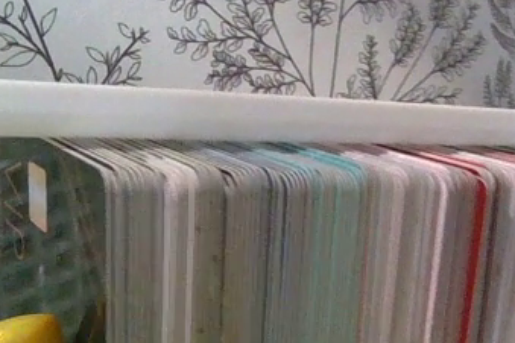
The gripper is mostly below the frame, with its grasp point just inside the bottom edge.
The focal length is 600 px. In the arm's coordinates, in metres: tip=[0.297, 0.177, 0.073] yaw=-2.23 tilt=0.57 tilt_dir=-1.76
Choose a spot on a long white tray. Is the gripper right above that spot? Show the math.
Long white tray: at (263, 114)
Where the gripper would land: (292, 329)
Offset right in the picture ≈ 0.004 m
Offset up in the picture ≈ 0.032 m
Picture right, in the arm's axes = (cos(yaw), sin(yaw)) = (cos(-2.23), sin(-2.23)) = (-0.612, -0.790)
Picture up, in the arm's axes = (-sin(yaw), cos(yaw)) = (0.790, -0.612)
Move = offset right × picture right + offset up × picture up = 0.004 × (-0.612, -0.790) + 0.032 × (0.790, -0.612) = (0.023, -0.023) m
New position = tip + move = (0.297, 0.177) + (0.023, -0.023) = (0.320, 0.154) m
Length of the move = √(0.023² + (-0.023)²) = 0.033 m
Lined up (within 0.02 m)? 0.033 ≥ 0.02, so no
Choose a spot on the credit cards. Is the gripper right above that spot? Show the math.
Credit cards: at (383, 299)
Where the gripper would land: (292, 329)
Offset right in the picture ≈ 0.019 m
Offset up in the picture ≈ 0.000 m
Picture right, in the arm's axes = (cos(yaw), sin(yaw)) = (cos(-2.23), sin(-2.23)) = (-0.612, -0.790)
Picture up, in the arm's axes = (-sin(yaw), cos(yaw)) = (0.790, -0.612)
Move = offset right × picture right + offset up × picture up = 0.019 × (-0.612, -0.790) + 0.000 × (0.790, -0.612) = (-0.012, -0.015) m
New position = tip + move = (0.297, 0.177) + (-0.012, -0.015) = (0.285, 0.162) m
Length of the move = √((-0.012)² + (-0.015)²) = 0.019 m
Lined up (within 0.02 m)? 0.019 < 0.02, so yes
